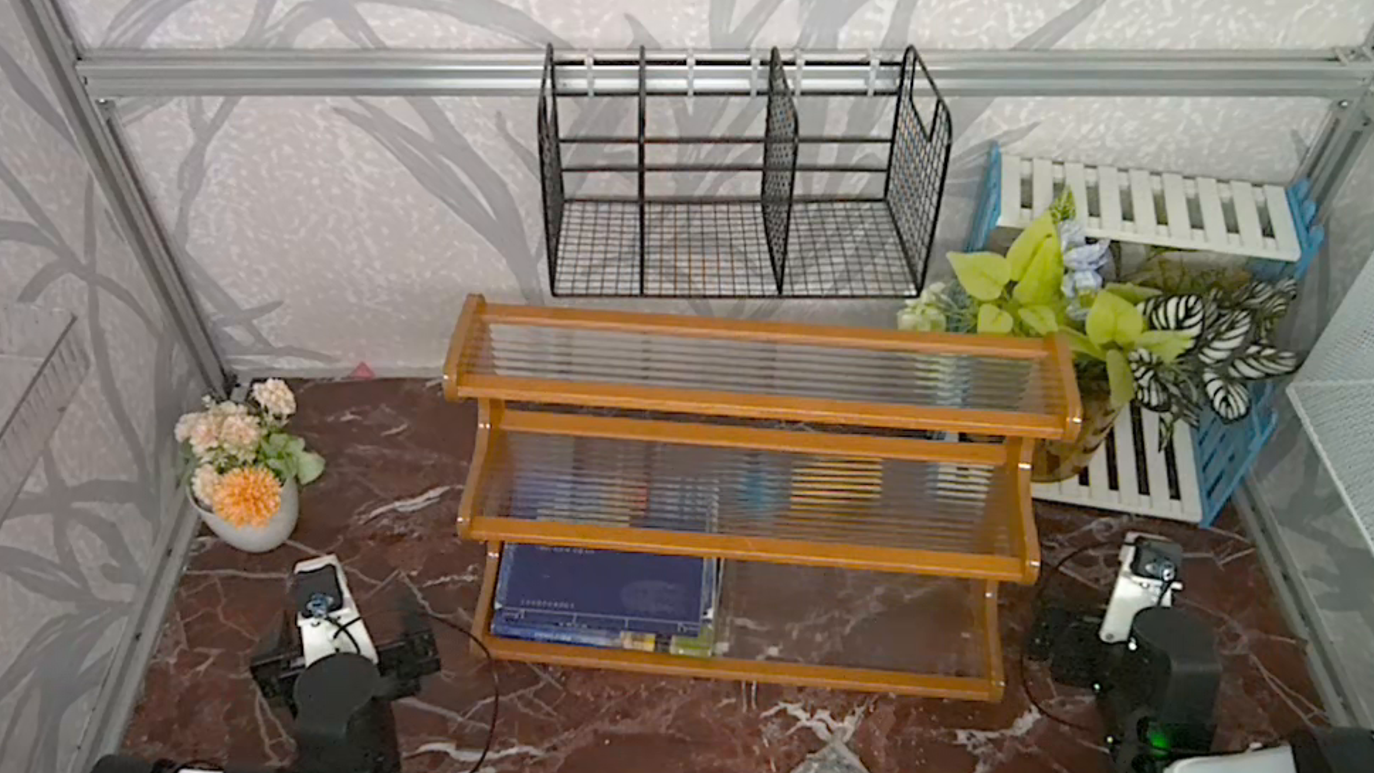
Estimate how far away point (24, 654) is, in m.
0.92
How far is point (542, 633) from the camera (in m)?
0.99
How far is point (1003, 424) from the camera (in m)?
0.79
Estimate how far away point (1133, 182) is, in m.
1.02
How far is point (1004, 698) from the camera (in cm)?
94.5
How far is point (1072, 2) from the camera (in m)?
0.94
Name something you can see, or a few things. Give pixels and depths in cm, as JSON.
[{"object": "white blue wooden crate", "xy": [1184, 464], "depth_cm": 113.3}, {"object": "flower bouquet in white pot", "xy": [243, 463], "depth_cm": 99.9}, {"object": "green potted plant", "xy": [1048, 278], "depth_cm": 94.3}, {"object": "black white variegated plant", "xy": [1228, 315], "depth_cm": 91.3}, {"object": "black wire mesh organizer", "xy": [713, 175], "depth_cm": 107.3}]
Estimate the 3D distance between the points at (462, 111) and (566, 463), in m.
0.37
